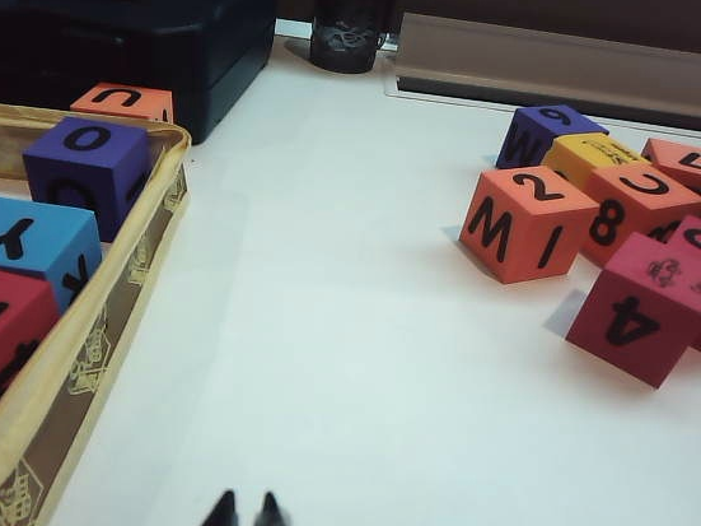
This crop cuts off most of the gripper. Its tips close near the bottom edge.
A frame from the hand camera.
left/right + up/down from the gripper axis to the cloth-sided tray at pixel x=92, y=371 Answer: left by 82 mm, down by 72 mm
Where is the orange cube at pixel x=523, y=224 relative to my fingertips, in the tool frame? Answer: right by 131 mm, down by 51 mm, forward by 241 mm
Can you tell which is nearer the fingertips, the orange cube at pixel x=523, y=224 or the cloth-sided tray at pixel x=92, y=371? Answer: the cloth-sided tray
